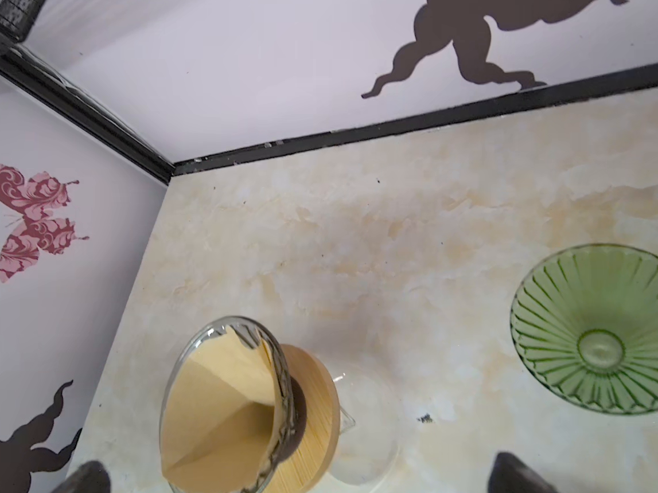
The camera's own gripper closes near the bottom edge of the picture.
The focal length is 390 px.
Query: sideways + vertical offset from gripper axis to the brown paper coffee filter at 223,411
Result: Left by 5.0 cm / down by 13.0 cm
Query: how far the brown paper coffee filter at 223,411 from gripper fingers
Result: Approximately 19.7 cm
